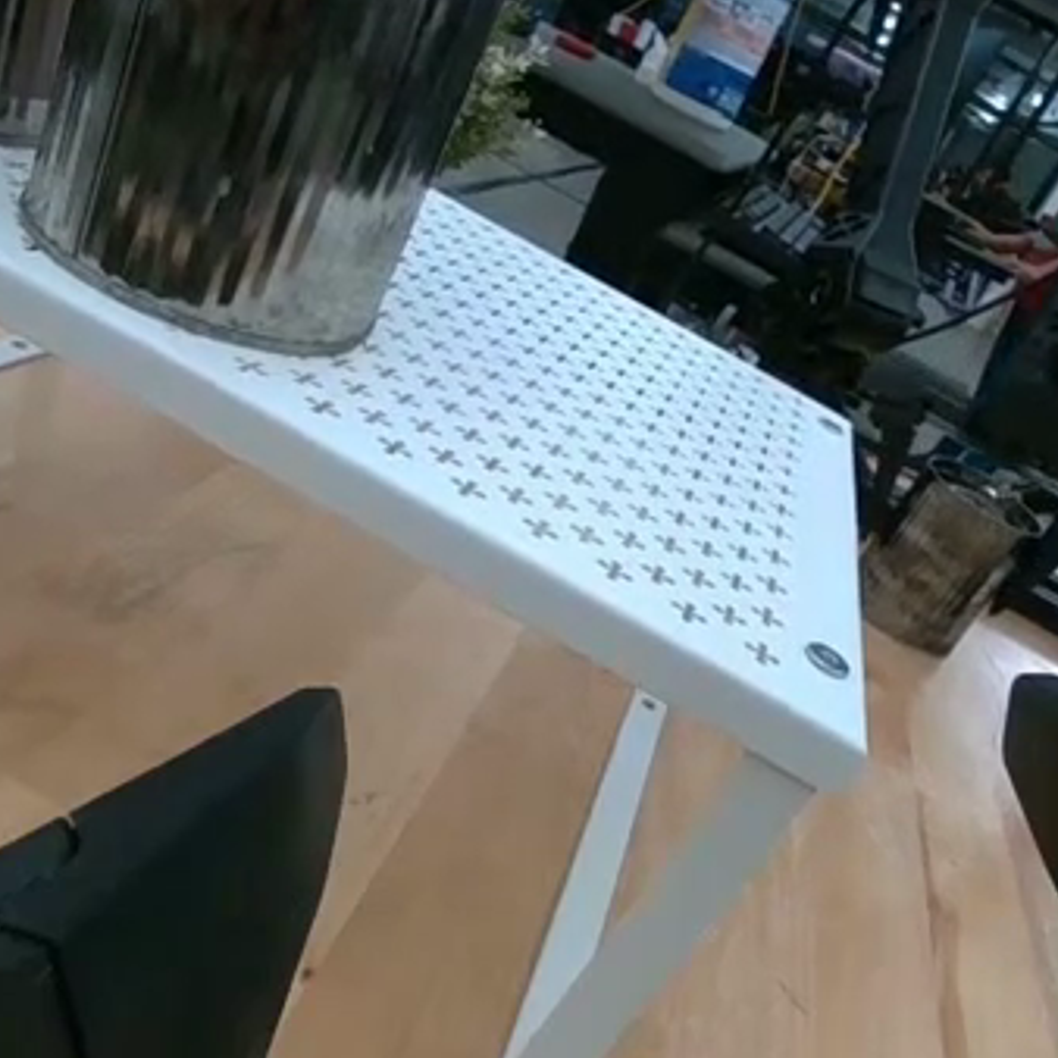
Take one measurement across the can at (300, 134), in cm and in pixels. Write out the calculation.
True size: about 7.1 cm
Opposite edges: (63, 67), (434, 172)
Apparent size = sqrt((434 - 63)^2 + (172 - 67)^2) = 386 px
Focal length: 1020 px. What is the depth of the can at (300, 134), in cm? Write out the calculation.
Distance = focal length * true size / apparent size = 1020 * 7.1 / 386 = 18.8 cm
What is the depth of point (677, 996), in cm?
30.1
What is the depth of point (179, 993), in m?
0.07
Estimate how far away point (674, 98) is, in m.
1.24
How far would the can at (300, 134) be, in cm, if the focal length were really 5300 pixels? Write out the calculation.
Distance = focal length * true size / apparent size = 5300 * 7.1 / 386 = 97.5 cm
